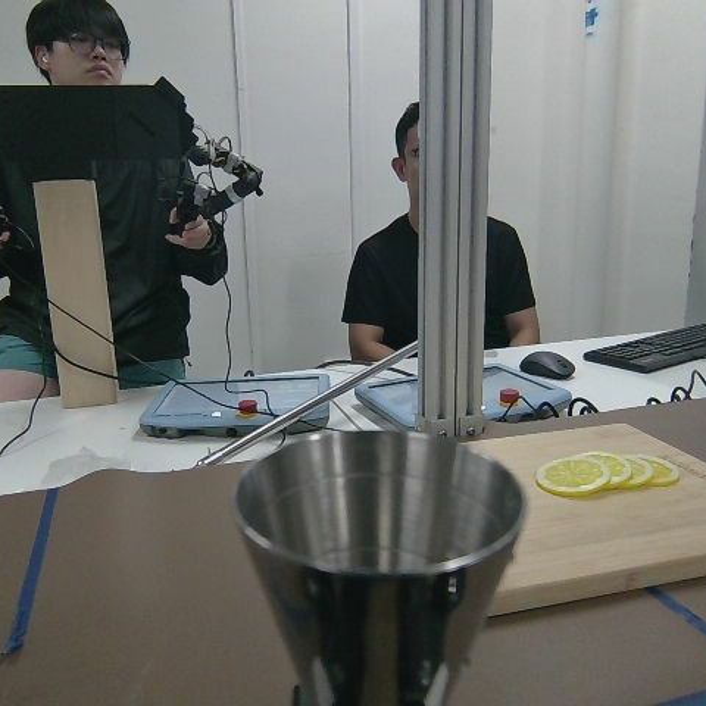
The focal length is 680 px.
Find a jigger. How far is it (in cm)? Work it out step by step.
Location: (394, 609)
Opposite edges: (256, 569), (503, 569)
Apparent span = 503 - 256 = 247 px
Real span ≈ 7.4 cm
Distance from the camera = focal length × real span / apparent span = 680 × 7.4 / 247 = 20.4 cm
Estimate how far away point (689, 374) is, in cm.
127.8
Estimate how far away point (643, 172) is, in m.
2.44
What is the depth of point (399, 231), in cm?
182.9
